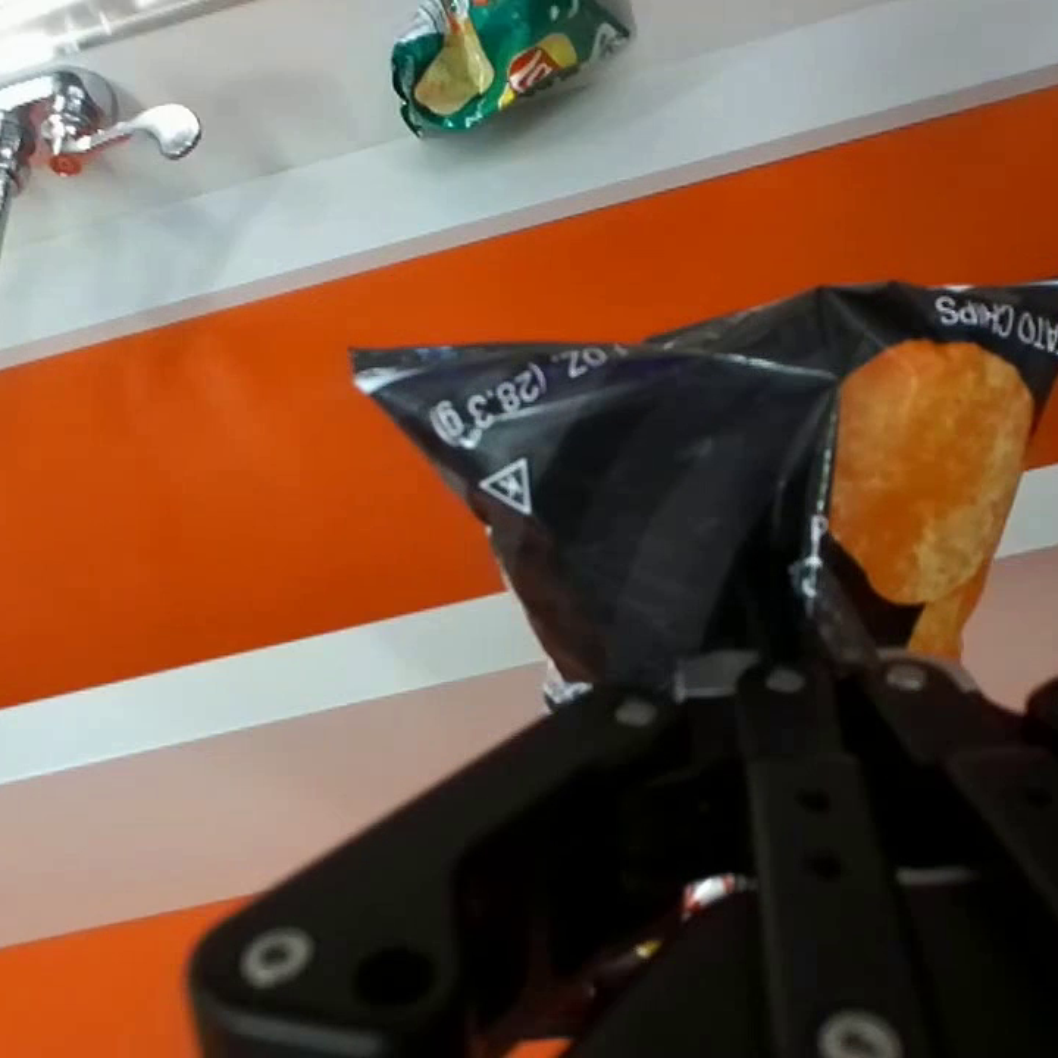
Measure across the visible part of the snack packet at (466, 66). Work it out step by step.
Physical size ≈ 12.4 cm
Opposite edges: (393, 66), (585, 66)
Size in pixels = 585 − 393 = 192 px
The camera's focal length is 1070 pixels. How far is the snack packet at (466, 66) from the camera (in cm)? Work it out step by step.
Depth = focal length × physical size / size in pixels = 1070 × 12.4 / 192 = 69.1 cm
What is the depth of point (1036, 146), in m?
0.675
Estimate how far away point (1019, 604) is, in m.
0.344
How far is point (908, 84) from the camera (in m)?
0.706
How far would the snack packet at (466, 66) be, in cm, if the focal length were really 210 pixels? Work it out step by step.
Depth = focal length × physical size / size in pixels = 210 × 12.4 / 192 = 13.6 cm
